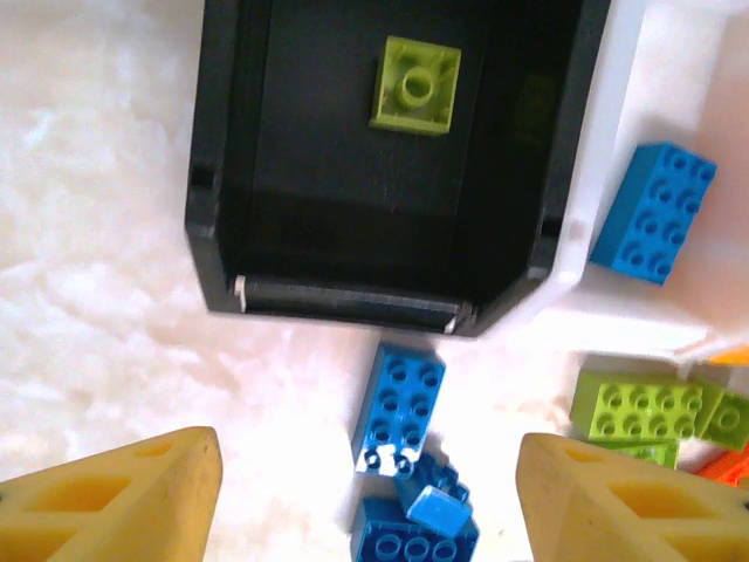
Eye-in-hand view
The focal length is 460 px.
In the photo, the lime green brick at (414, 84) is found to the right of the gripper.
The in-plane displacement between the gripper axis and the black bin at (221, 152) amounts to 4.4 cm to the left and 4.7 cm up.
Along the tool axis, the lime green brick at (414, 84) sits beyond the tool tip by 14.4 cm.
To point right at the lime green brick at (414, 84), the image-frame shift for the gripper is up.
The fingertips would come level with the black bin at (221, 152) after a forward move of 6.9 cm.
